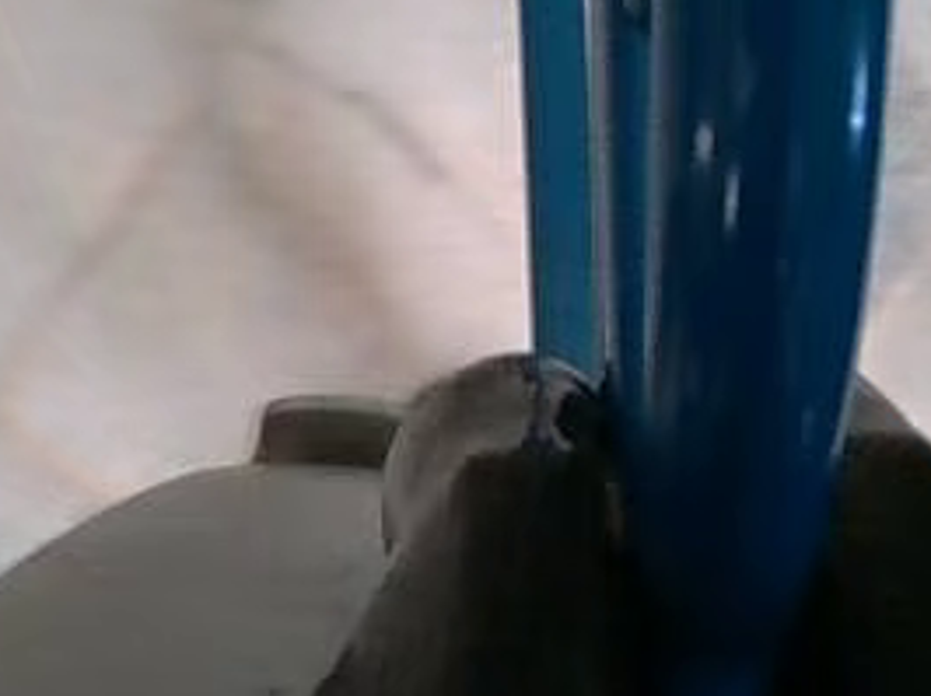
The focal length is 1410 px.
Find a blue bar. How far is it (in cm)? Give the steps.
Pixel: (729, 463)
Opposite edges: (616, 394), (843, 407)
Size in the image = √((843 - 616)² + (407 - 394)²) = 227 px
Physical size ≈ 1.1 cm
Depth = focal length × physical size / size in the image = 1410 × 1.1 / 227 = 6.8 cm
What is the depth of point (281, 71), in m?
0.59
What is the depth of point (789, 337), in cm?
6.2
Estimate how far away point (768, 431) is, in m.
0.06
